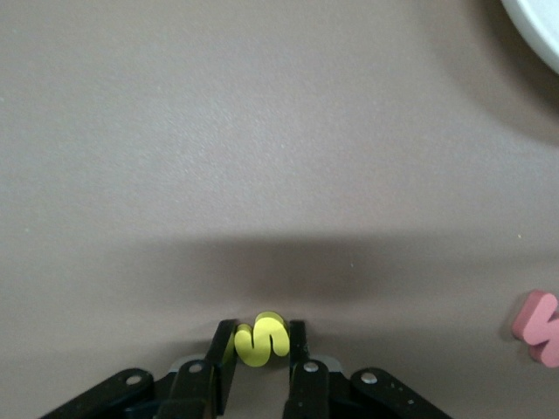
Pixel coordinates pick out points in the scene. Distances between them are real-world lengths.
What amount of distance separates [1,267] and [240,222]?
0.11 m

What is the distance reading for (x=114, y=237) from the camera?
15.6 centimetres

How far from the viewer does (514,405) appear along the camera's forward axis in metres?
0.17

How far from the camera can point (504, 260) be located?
0.16 meters

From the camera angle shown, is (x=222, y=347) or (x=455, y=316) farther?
(x=455, y=316)

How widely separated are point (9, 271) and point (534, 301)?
24.5 centimetres

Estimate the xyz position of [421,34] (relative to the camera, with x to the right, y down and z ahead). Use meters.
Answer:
(0.065, -0.084, 0.158)

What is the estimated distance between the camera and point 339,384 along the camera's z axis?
11.5 centimetres

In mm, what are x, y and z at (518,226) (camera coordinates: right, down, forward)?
(114, 6, 162)

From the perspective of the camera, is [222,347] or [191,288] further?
[191,288]

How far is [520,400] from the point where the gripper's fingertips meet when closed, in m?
0.13

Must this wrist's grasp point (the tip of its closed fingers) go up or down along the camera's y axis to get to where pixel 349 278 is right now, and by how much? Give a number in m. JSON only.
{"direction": "up", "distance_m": 0.032}

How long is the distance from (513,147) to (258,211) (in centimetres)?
12.6

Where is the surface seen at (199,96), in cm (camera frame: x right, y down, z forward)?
(-3.8, -5.4, 15.5)

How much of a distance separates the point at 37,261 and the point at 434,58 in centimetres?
20.8

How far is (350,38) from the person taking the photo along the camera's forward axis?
0.16 m

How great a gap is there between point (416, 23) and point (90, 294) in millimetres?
198

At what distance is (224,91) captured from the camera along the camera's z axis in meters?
0.15

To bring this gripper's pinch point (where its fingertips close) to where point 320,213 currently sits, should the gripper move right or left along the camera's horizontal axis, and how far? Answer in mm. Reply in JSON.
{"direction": "right", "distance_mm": 28}

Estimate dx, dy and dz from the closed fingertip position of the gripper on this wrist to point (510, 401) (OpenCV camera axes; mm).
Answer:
(122, 30, 0)

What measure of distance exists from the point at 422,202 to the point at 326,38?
0.09 metres

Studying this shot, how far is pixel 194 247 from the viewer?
15.7 centimetres

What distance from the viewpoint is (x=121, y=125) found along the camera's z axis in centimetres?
15.4

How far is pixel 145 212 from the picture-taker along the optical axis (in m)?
0.16
